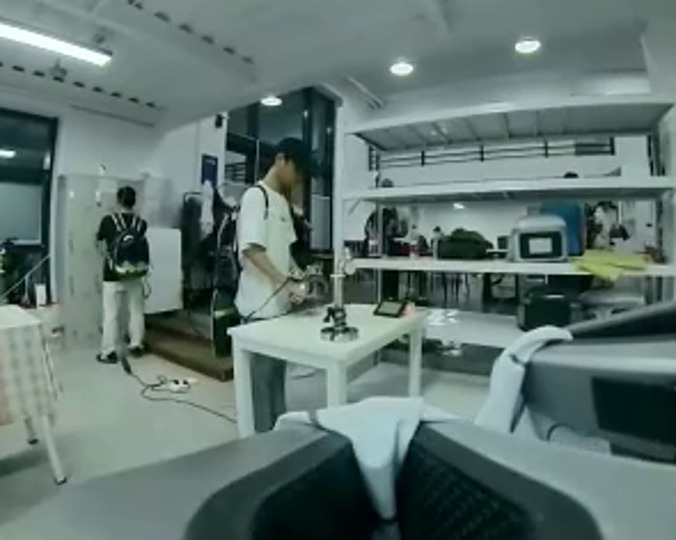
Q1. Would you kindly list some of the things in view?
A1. Two people, tables, shelves, a backpack, cables, ceiling lights

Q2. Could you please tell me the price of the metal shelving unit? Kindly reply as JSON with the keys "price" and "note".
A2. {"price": null, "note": "The price can't be told from the photo."}

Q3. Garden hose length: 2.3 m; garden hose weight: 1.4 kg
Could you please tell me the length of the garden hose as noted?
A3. 2.3 m

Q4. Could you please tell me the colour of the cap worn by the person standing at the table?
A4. Black

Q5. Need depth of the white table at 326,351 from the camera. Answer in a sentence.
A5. I'd estimate 1.17 meters.

